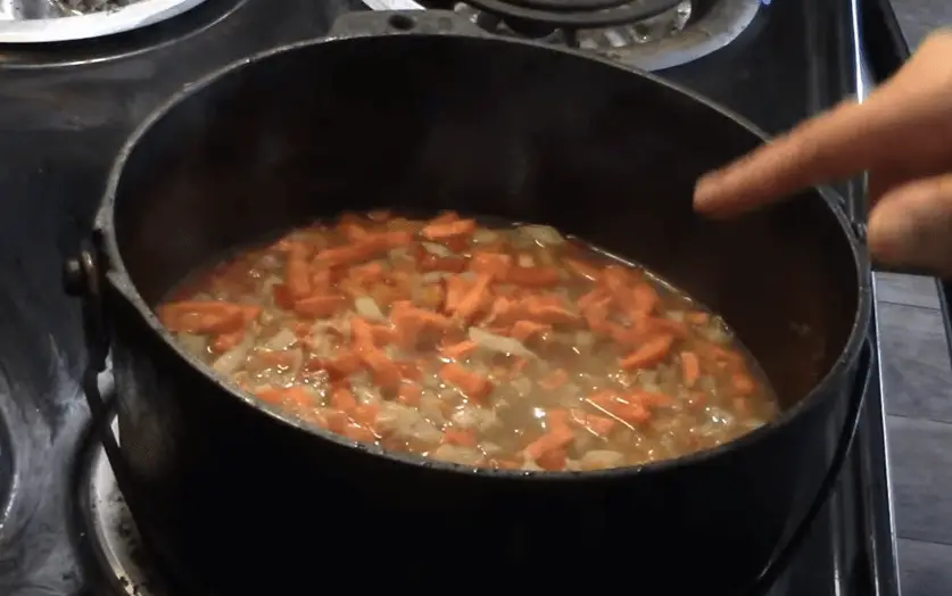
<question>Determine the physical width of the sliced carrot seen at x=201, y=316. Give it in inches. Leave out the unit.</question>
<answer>0.5</answer>
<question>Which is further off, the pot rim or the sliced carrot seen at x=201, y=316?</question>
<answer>sliced carrot</answer>
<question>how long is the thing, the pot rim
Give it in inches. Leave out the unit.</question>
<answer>9.1</answer>
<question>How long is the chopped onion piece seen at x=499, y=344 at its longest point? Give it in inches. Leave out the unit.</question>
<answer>1.1</answer>
